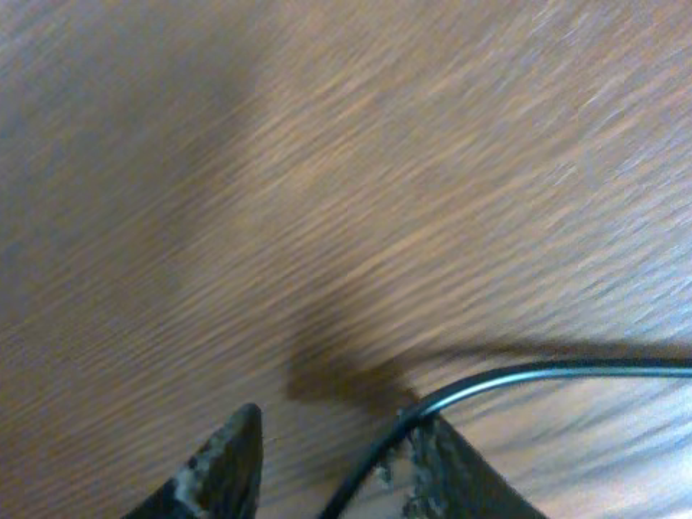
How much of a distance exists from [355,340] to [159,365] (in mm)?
51

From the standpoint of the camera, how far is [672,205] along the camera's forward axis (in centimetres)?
8.9

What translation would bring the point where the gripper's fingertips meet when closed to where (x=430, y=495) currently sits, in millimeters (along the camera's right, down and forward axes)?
(15, 6, -14)

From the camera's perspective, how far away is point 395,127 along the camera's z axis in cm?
10.2

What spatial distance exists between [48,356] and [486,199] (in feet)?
0.394

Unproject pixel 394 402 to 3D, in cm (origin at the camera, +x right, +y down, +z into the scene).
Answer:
(1.1, 3.1, 10.2)

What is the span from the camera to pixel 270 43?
0.110m

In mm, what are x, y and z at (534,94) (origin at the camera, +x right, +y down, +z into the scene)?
(38, -34, 95)

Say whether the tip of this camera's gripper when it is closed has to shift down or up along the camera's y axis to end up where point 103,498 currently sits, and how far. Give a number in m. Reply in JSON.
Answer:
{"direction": "down", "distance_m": 0.028}

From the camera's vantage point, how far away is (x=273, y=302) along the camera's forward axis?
10.9 cm

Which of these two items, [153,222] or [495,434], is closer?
[495,434]

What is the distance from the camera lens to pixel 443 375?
10.0cm

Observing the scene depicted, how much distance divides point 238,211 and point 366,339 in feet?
0.140

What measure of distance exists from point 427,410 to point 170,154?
8.6 cm

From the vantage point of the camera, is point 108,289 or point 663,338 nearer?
point 663,338

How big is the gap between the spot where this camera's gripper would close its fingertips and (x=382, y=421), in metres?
0.012

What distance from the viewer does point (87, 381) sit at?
0.402 ft

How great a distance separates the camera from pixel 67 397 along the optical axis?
0.407ft

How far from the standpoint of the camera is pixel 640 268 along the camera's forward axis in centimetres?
9.0

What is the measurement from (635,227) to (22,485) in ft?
0.542

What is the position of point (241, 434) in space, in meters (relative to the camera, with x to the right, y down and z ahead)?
(-0.017, 0.029, 0.078)

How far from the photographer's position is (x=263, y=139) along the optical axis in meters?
0.110

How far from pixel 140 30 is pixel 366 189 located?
0.241ft

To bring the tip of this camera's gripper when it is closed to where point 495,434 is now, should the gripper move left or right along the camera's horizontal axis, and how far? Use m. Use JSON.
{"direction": "right", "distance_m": 0.032}

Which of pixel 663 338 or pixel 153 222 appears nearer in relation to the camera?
pixel 663 338
